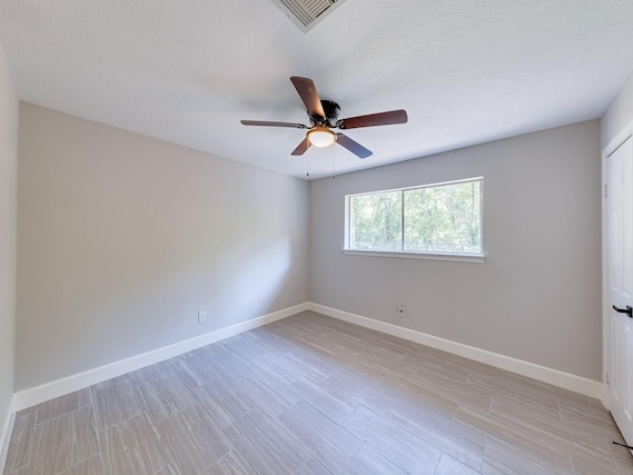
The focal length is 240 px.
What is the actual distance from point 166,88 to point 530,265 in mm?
3545

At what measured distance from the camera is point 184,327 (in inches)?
113

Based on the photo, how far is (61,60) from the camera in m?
1.49

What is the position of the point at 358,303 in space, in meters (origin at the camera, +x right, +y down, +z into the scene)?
(0.67, 1.03, 3.72)

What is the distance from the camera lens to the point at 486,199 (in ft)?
8.51

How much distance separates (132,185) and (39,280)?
1.10m

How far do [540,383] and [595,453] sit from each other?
2.58 feet

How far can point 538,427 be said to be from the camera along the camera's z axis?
5.63 ft

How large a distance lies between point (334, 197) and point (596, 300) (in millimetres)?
3183

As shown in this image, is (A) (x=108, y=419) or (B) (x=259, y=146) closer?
(A) (x=108, y=419)

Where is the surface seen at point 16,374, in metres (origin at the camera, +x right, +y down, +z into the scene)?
(-2.36, 1.08, 1.90)

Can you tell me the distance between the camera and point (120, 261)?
7.90 ft

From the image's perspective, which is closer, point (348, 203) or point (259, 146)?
point (259, 146)

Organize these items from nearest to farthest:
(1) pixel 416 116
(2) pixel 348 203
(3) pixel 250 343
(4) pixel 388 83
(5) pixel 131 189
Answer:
1. (4) pixel 388 83
2. (1) pixel 416 116
3. (5) pixel 131 189
4. (3) pixel 250 343
5. (2) pixel 348 203

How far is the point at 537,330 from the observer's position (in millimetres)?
2292

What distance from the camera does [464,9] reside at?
1100 mm

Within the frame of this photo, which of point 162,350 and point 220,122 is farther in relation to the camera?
point 162,350

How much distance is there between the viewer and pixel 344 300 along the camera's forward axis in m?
3.90

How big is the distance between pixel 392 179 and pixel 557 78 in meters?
1.92

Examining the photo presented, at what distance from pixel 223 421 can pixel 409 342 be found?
7.60 feet

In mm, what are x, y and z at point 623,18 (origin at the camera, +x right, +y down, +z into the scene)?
(1469, -1046, 1123)

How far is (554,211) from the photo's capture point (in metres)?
2.23

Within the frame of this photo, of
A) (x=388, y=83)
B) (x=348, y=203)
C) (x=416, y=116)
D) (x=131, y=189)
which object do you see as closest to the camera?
(x=388, y=83)
